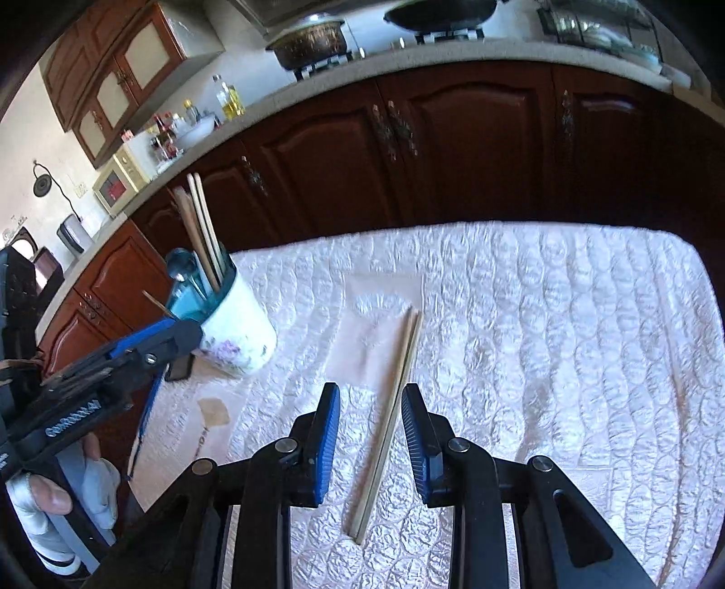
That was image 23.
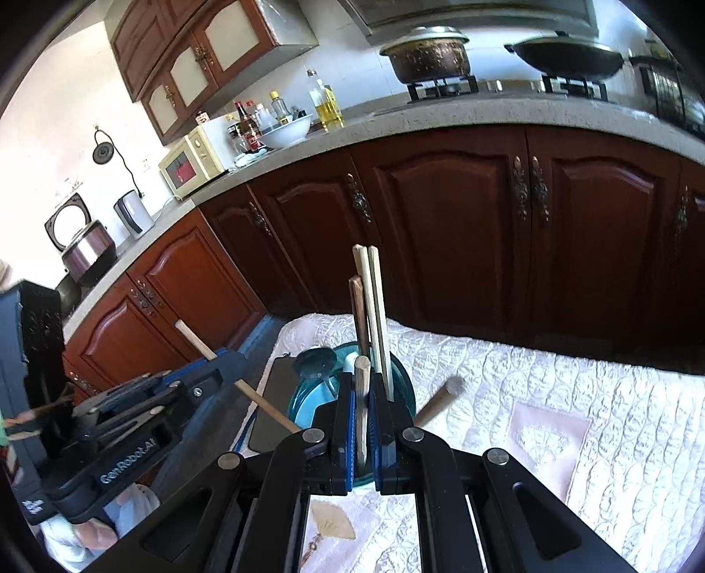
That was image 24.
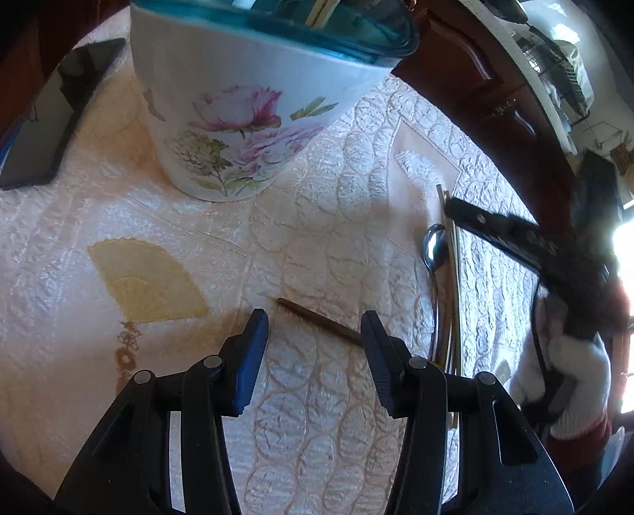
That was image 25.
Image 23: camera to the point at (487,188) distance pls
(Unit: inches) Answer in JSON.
{"answer_in": 24.8}
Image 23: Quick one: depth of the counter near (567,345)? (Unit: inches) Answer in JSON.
{"answer_in": 8.9}
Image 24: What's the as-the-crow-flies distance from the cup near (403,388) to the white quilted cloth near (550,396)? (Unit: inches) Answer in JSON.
{"answer_in": 7.0}
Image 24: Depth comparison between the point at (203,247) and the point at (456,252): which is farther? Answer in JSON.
{"answer": "point at (203,247)"}
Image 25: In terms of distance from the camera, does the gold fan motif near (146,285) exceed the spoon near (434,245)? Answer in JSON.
{"answer": false}
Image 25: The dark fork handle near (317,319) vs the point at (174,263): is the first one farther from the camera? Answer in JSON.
{"answer": true}
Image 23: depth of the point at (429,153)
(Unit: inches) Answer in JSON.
{"answer_in": 23.4}
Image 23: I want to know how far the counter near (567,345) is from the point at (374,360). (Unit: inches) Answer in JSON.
{"answer_in": 8.1}
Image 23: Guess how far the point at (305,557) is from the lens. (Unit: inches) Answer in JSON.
{"answer_in": 7.3}
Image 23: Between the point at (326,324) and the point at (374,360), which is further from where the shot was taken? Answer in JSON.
{"answer": "point at (326,324)"}
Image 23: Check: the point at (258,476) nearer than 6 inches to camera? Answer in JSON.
{"answer": true}
